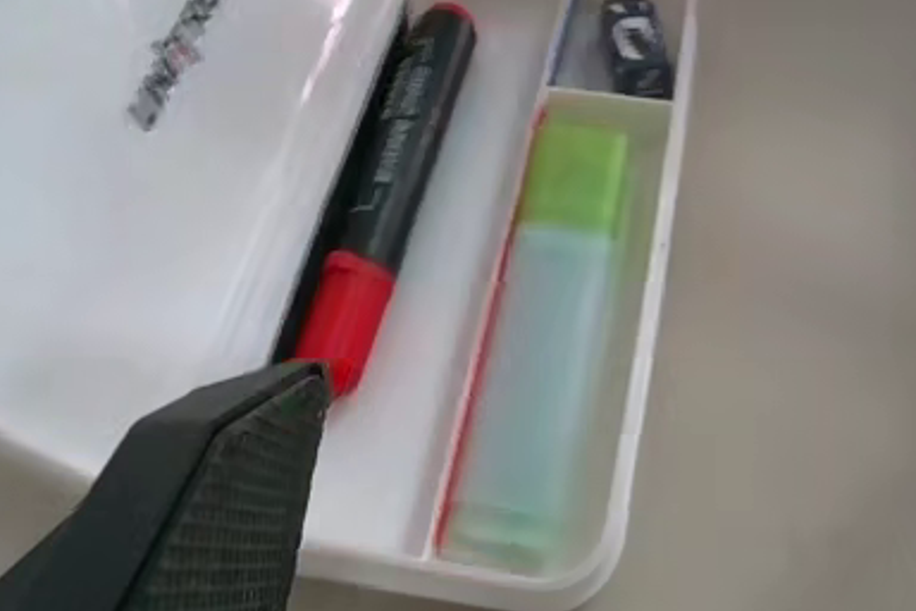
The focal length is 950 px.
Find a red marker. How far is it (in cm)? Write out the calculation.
Position in the image: (361, 270)
Edge pixels: (359, 187), (418, 207)
Size in the image = √((418 - 359)² + (207 - 187)²) = 62 px
Physical size ≈ 1.5 cm
Distance from the camera = focal length · physical size / size in the image = 950 · 1.5 / 62 = 23.0 cm
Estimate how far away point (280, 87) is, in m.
0.234
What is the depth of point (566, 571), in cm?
19.7
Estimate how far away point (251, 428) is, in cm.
8.1
